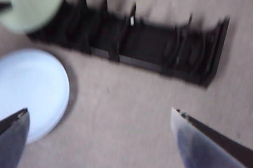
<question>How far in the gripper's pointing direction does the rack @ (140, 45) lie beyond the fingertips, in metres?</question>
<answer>About 0.397 metres, forward only.</answer>
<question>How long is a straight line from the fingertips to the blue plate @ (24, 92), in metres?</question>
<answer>Looks like 0.440 metres.</answer>
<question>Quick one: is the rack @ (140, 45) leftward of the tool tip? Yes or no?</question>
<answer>No.</answer>
